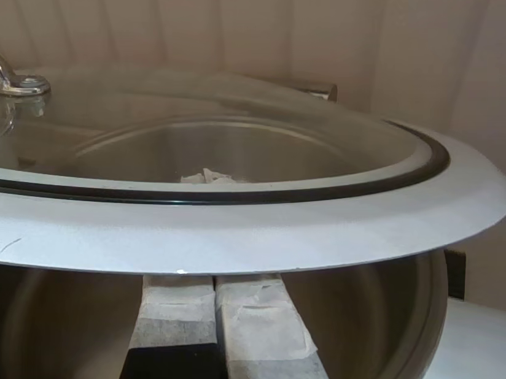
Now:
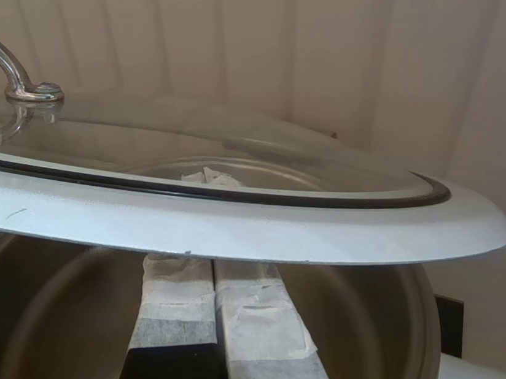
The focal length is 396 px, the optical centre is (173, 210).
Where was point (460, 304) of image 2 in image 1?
[462, 256]
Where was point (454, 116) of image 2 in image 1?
[457, 66]
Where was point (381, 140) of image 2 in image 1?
[382, 94]
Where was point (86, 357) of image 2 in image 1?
[88, 320]
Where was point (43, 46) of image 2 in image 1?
[31, 11]
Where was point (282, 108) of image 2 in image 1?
[280, 65]
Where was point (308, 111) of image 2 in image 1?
[307, 68]
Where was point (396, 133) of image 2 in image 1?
[397, 87]
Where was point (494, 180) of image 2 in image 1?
[496, 131]
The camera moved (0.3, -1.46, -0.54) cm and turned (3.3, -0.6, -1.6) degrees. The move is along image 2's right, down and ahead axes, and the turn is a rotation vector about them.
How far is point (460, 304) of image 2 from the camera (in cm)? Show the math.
Match in image 1: (462, 256)
Lens distortion: too large to triangulate
Depth ≈ 33.6 cm
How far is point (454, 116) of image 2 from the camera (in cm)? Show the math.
Match in image 1: (457, 66)
Lens distortion: too large to triangulate
Depth ≈ 33.5 cm
